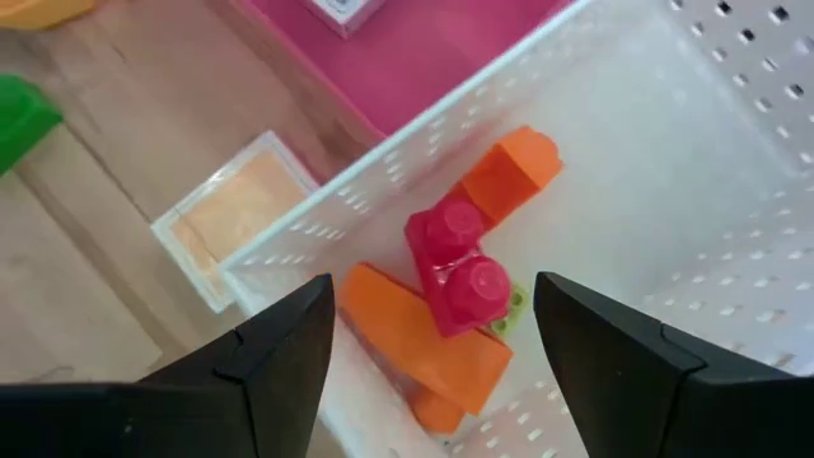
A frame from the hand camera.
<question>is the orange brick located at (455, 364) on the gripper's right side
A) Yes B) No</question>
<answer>A</answer>
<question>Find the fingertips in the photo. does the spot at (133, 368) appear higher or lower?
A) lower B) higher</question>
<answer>A</answer>
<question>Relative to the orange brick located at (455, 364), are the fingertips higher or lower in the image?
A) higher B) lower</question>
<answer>A</answer>
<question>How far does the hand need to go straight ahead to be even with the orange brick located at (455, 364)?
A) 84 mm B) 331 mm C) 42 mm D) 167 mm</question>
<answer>A</answer>
